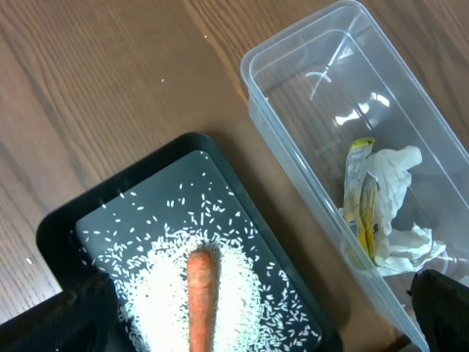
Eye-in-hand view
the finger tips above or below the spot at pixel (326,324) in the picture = above
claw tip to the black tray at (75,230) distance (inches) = 12
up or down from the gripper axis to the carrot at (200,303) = down
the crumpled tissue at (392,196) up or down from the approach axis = down
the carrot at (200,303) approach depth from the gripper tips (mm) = 155
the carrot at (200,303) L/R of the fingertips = left
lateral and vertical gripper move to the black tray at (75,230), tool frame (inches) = left: 8 / down: 5
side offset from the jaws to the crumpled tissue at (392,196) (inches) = right: 5
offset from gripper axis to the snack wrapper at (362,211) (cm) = right: 10 / down: 9
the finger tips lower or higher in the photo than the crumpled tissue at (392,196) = lower
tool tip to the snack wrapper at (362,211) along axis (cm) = 18
